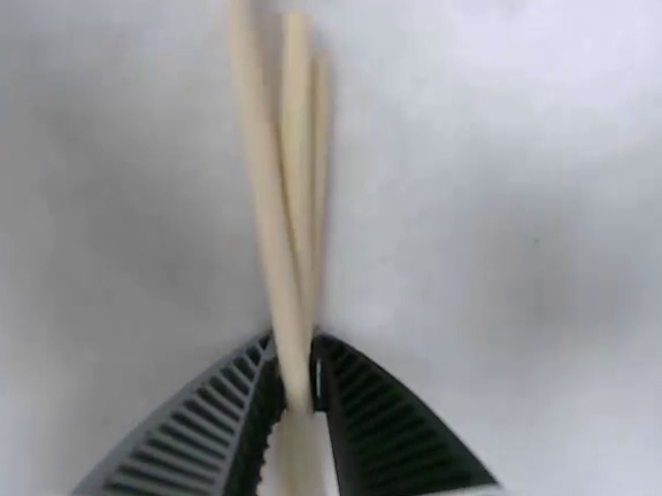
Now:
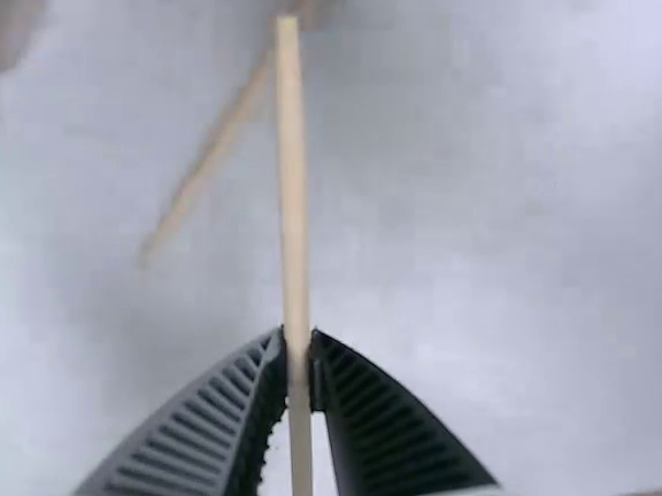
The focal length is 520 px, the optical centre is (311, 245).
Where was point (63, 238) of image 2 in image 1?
out of view
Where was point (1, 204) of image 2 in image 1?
out of view
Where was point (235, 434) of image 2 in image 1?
on the gripper
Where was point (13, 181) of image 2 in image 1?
out of view
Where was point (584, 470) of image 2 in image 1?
out of view
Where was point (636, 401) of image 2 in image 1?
out of view
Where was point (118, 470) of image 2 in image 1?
on the gripper
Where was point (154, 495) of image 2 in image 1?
on the gripper
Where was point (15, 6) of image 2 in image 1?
out of view
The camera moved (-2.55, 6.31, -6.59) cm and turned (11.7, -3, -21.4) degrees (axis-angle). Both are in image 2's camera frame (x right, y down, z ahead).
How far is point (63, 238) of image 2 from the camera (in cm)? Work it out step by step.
Match in image 1: out of view, so can't triangulate
Estimated depth ≈ 18.9 cm
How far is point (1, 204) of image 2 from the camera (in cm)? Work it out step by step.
Match in image 1: out of view, so can't triangulate
Estimated depth ≈ 18.6 cm
